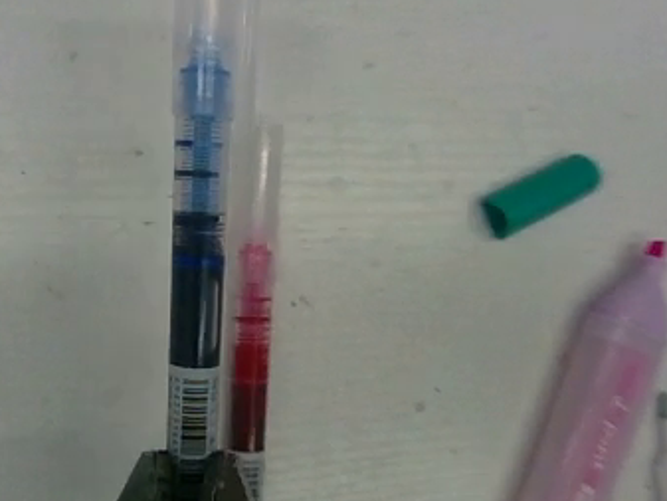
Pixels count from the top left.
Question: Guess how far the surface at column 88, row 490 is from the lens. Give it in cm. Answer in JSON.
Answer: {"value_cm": 18.6}

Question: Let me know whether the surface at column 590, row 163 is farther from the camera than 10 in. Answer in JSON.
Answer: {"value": false}

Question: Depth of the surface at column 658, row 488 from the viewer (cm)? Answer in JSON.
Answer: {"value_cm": 23.1}

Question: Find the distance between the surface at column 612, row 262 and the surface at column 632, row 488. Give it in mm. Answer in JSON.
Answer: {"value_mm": 66}

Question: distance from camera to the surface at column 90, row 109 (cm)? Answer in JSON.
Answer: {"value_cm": 18.9}

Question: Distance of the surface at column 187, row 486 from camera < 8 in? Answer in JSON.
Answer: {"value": true}

